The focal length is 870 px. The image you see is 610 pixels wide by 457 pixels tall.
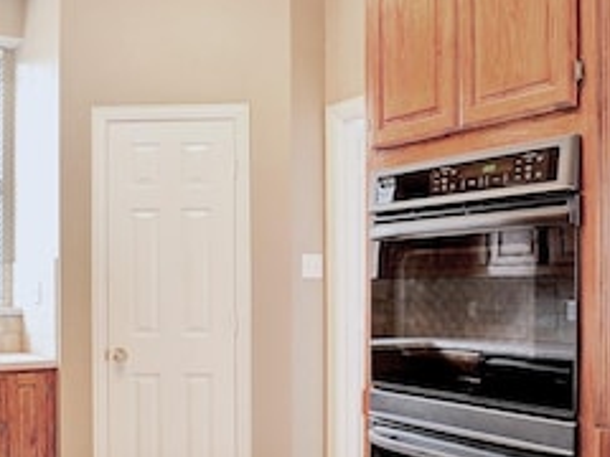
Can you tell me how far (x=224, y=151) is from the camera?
12.9 ft

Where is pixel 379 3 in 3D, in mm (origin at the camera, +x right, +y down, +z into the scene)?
(225, -689, 2735)

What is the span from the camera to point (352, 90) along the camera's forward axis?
3880 millimetres

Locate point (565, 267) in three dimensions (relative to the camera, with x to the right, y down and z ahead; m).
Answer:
(0.60, 0.09, 2.08)

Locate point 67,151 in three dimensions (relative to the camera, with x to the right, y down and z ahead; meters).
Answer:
(-1.09, -0.35, 3.93)

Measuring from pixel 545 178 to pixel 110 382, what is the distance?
8.06ft

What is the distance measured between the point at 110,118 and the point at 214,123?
1.58 ft

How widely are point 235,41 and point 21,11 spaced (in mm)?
1385

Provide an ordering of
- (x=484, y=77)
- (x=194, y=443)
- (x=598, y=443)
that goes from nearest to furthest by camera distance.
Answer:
(x=598, y=443), (x=484, y=77), (x=194, y=443)

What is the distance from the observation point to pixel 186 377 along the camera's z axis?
3.90m

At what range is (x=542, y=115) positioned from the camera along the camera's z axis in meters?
2.18

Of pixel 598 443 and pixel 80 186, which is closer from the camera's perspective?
pixel 598 443

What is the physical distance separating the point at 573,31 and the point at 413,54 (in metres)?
0.58

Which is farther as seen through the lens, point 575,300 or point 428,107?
point 428,107

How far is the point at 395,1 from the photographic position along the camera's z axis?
2.67 meters

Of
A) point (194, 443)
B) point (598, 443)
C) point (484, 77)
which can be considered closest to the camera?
point (598, 443)

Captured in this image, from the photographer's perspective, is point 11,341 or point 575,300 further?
point 11,341

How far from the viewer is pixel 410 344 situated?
252cm

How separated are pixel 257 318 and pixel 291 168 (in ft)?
2.26

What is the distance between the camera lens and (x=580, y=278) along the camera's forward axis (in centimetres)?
204

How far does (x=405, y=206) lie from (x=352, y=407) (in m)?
1.62

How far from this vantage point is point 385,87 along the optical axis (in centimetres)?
269

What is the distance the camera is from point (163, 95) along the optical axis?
13.0 ft
